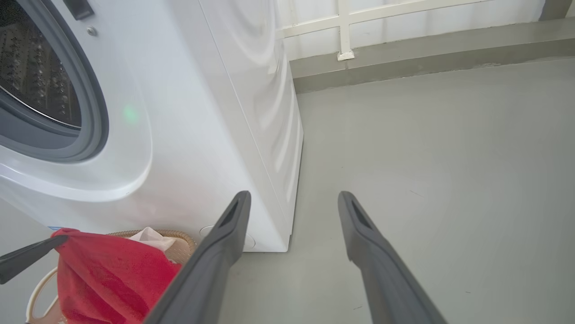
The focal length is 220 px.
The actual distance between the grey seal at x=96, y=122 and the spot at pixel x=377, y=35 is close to 1177 millimetres.
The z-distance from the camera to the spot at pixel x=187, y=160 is 289 millimetres.
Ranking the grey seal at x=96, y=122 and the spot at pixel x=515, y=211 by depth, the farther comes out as the spot at pixel x=515, y=211.
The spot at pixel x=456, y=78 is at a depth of 838 millimetres.
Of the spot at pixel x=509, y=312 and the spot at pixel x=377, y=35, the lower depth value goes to the spot at pixel x=509, y=312.
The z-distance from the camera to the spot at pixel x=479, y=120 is 647 millimetres.
